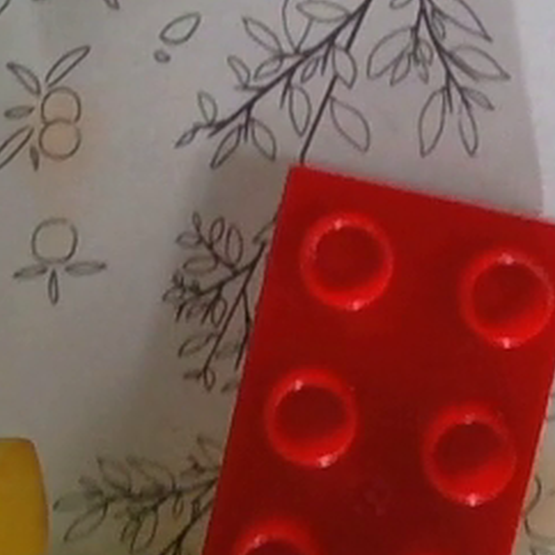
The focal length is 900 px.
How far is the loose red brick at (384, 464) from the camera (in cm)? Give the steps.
True size ≈ 3.1 cm
Edges: (231, 430), (526, 496)
Size in the image = √((526 − 231)² + (496 − 430)²) = 302 px
Depth = focal length × true size ÷ size in the image = 900 × 3.1 ÷ 302 = 9.2 cm
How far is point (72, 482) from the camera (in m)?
0.112
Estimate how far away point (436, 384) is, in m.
0.090
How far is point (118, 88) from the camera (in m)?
0.111
